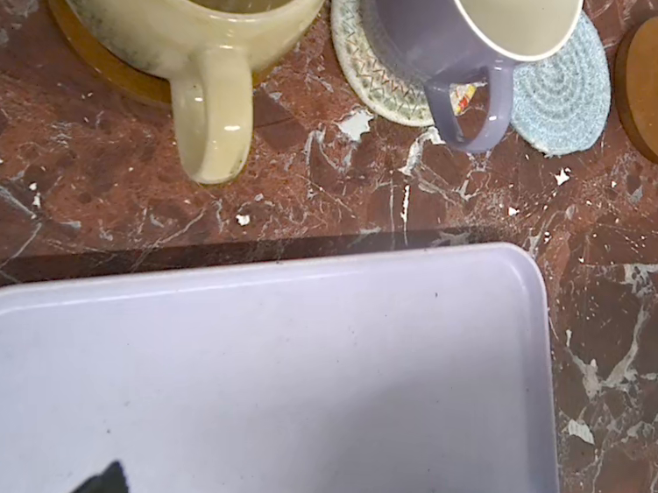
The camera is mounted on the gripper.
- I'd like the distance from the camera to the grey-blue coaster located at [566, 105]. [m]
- 0.374 meters
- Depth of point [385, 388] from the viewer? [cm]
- 32.6 centimeters
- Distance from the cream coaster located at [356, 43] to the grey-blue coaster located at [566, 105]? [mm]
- 159 millimeters
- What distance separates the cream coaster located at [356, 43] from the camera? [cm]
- 31.3 centimeters
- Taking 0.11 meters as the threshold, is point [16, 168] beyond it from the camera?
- yes
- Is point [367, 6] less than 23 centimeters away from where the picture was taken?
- no
